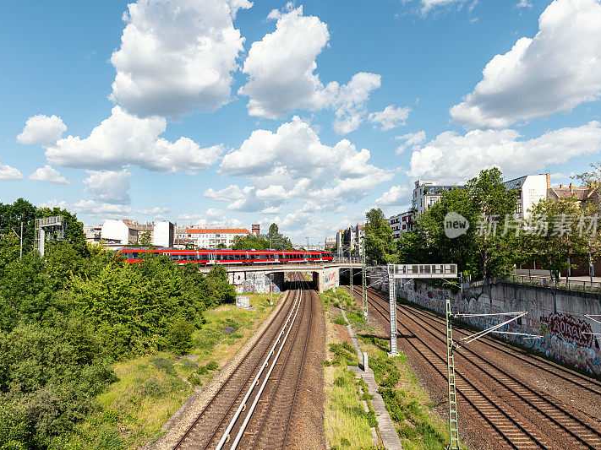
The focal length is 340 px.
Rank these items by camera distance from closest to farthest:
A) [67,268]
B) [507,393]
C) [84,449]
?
[84,449] → [507,393] → [67,268]

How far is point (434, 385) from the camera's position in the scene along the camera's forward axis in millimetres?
26852

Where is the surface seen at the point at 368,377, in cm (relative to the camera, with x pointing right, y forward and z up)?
(573, 2851, -1287)

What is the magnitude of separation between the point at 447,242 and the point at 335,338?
26.0m

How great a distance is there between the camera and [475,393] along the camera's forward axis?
80.3 feet

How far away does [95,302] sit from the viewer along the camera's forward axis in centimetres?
2984

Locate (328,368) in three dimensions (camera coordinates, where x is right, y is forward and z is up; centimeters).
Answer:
(247, 3027, -1287)

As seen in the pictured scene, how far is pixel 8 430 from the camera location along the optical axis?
50.0 feet

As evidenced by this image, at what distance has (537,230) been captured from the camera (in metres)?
37.1

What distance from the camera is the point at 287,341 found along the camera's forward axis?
37623 millimetres

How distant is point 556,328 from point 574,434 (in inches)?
646

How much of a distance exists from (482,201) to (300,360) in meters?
35.1

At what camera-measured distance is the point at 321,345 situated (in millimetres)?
36923

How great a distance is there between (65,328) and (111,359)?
4906 millimetres

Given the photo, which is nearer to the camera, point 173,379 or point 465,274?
point 173,379

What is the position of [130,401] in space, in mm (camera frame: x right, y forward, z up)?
(-10864, 21352, -11304)

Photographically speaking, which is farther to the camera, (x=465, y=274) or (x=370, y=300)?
(x=370, y=300)

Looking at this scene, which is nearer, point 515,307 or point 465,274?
point 515,307

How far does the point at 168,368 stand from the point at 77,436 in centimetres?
1013

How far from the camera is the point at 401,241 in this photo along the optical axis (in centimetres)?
7399

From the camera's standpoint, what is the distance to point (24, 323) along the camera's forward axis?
83.2ft

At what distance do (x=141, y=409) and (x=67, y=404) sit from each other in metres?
4.12

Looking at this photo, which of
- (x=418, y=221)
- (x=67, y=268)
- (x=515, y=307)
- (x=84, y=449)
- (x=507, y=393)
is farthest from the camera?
(x=418, y=221)
